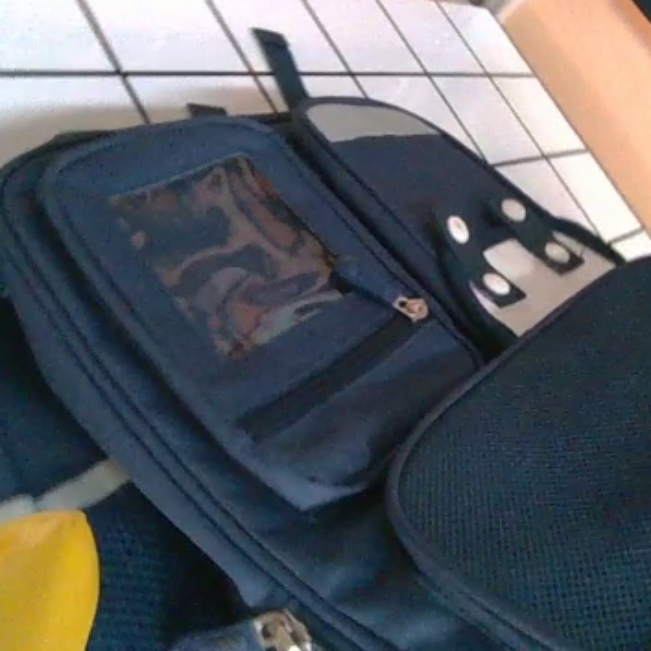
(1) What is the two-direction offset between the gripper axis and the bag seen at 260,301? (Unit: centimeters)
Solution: You'd move 4.3 centimeters left and 5.8 centimeters down.
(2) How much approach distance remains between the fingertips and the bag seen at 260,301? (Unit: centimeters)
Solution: Looks like 18.0 centimeters.
